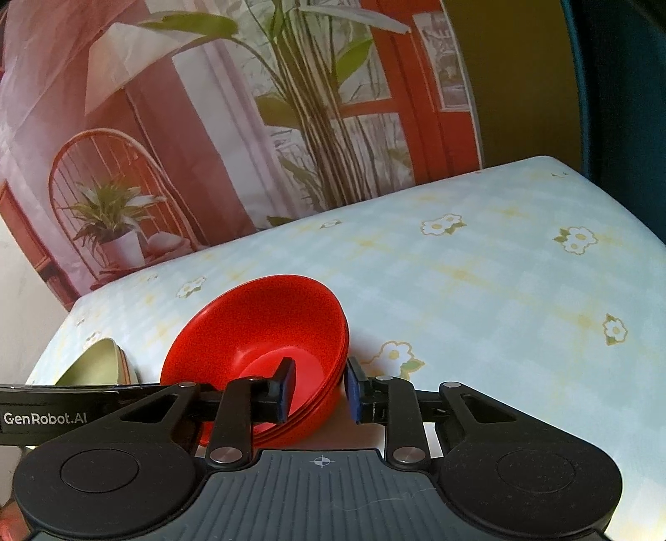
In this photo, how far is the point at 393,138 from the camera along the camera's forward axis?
1.300ft

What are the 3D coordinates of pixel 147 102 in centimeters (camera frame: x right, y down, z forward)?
(-29.2, -31.4, 38.5)

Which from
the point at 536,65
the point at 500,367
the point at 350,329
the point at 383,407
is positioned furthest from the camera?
the point at 536,65

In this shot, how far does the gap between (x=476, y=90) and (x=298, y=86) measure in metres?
0.253

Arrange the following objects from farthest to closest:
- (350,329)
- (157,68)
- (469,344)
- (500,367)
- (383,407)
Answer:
(157,68), (350,329), (469,344), (500,367), (383,407)

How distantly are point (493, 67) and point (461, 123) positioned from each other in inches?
4.20

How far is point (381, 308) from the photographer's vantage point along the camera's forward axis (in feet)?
0.781

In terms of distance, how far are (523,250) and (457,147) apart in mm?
243

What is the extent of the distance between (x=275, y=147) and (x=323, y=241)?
0.651 feet

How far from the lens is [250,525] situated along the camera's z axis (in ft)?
0.127

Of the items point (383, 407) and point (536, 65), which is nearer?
point (383, 407)

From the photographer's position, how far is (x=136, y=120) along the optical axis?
0.407 m

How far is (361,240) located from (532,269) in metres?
0.177

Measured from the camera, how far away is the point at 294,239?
1.263ft

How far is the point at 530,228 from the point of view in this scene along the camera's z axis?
240 millimetres

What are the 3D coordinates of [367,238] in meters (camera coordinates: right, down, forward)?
(0.047, -0.056, 0.324)

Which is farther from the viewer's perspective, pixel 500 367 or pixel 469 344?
pixel 469 344

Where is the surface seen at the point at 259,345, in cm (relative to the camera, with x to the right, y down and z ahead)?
(-4.3, 3.6, 20.4)

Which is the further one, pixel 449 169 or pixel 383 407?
pixel 449 169

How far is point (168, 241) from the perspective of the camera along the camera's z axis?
58.4 cm

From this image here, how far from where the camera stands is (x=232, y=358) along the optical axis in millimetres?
199

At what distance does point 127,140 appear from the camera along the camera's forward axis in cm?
43.2

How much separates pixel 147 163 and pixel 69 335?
0.360m
